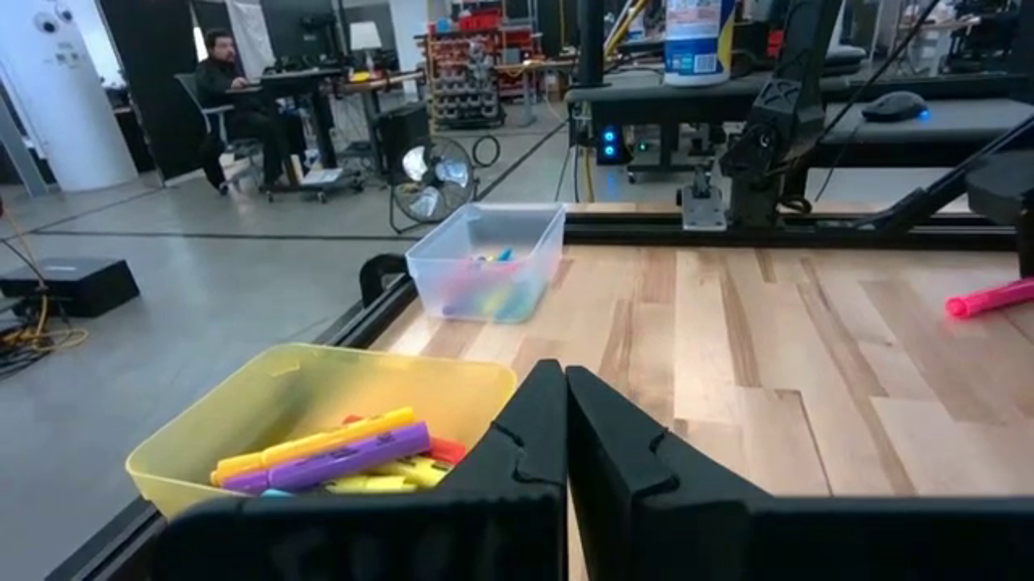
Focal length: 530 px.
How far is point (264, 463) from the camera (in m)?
0.307
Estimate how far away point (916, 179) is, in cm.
78.6
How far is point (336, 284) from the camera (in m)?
2.671
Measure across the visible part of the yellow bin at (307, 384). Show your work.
Real size ≈ 20.6 cm
Edges: (131, 452), (504, 367)
Apparent size = sqrt((504 - 131)^2 + (452 - 367)^2) = 383 px
